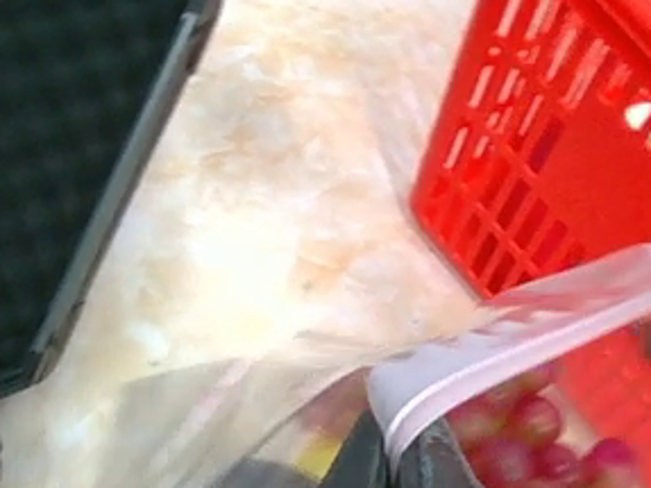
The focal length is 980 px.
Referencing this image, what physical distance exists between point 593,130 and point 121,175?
0.209 meters

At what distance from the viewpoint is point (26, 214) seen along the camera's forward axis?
0.438 metres

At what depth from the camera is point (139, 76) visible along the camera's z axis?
43.3cm

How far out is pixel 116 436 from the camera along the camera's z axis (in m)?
0.478

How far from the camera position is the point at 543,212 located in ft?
1.653

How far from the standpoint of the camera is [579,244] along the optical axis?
19.22 inches

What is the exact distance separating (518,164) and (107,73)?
202 mm

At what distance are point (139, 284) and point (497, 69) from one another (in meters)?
0.219

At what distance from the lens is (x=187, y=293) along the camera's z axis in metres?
0.538

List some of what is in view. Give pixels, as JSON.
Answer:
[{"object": "pale pink zipper", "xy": [570, 327]}]

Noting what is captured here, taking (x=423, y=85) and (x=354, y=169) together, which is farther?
(x=423, y=85)

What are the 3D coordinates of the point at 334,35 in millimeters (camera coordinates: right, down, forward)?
(8, -142, 682)

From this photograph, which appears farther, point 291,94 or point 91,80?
point 291,94

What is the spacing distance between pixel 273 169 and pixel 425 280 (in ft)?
0.374

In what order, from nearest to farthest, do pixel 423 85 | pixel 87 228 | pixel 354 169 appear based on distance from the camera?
pixel 87 228 < pixel 354 169 < pixel 423 85

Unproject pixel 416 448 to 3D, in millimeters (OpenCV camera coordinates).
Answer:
(12, 26, 123)

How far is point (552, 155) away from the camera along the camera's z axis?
471 mm

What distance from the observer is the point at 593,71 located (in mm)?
430
